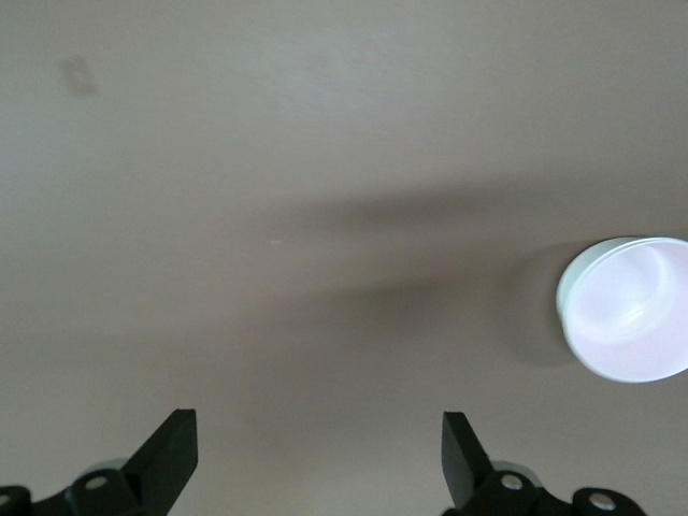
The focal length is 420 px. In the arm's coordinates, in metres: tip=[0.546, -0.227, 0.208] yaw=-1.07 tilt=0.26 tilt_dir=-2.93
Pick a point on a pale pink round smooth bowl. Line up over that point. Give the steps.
Pale pink round smooth bowl: at (629, 310)
Going straight down, the gripper lands at: (353, 251)
Error right in the picture: about 0.239 m
Error up in the picture: about -0.050 m
Picture right, in the arm's axes = (cos(yaw), sin(yaw)) = (cos(-1.07), sin(-1.07)) = (0.480, -0.877)
Picture up, in the arm's axes = (-sin(yaw), cos(yaw)) = (0.877, 0.480)
Move = error right * picture right + error up * picture up = 0.239 * (0.480, -0.877) + (-0.050) * (0.877, 0.480) = (0.071, -0.234) m
New position = tip + move = (0.546, -0.227) + (0.071, -0.234) = (0.617, -0.461) m
Length of the move = sqrt(0.071^2 + (-0.234)^2) = 0.245 m
Lined up before moving (within 0.02 m)? 0.245 >= 0.02, so no
